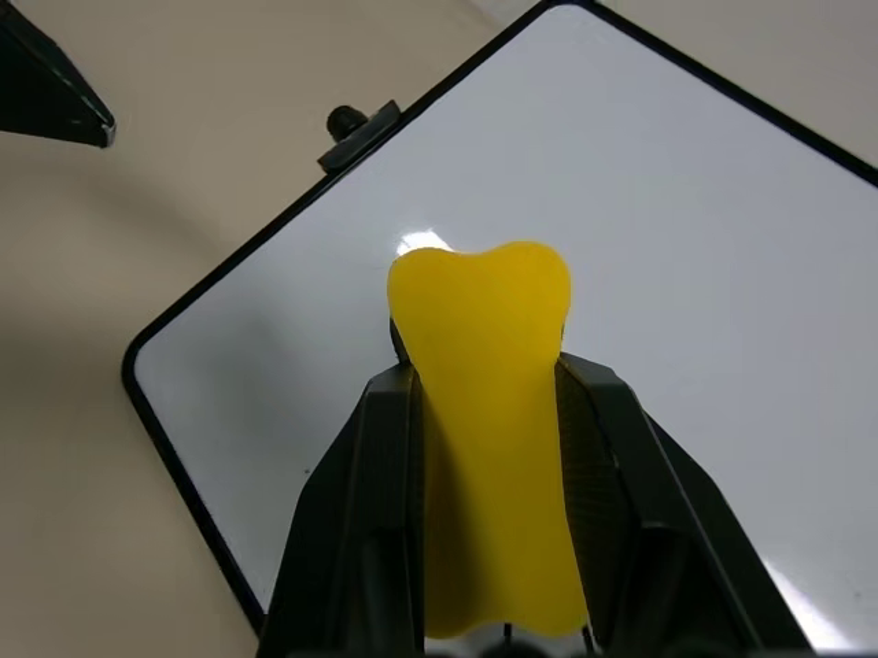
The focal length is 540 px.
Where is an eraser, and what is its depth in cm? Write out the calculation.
Position in the image: (480, 357)
Opposite edges: (477, 254), (496, 621)
Size in the image = √((496 - 477)² + (621 - 254)²) = 367 px
Physical size ≈ 6.4 cm
Depth = focal length · physical size / size in the image = 540 · 6.4 / 367 = 9.4 cm
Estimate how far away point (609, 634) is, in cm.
7.0
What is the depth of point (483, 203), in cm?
16.8
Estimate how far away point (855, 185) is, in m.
0.15
